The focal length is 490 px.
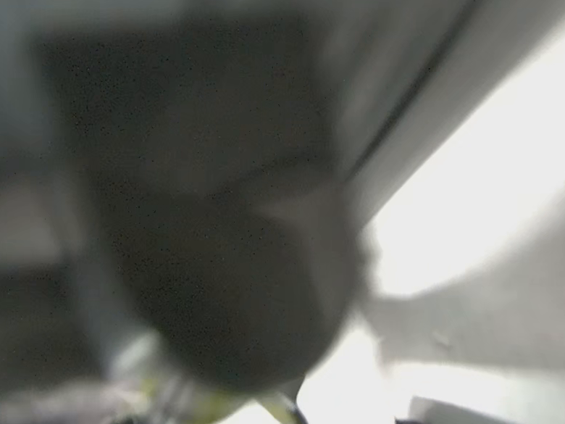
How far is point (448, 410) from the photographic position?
8.3 cm

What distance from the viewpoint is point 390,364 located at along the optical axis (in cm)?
9.9

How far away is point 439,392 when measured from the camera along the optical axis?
0.09 meters

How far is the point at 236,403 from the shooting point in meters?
0.10
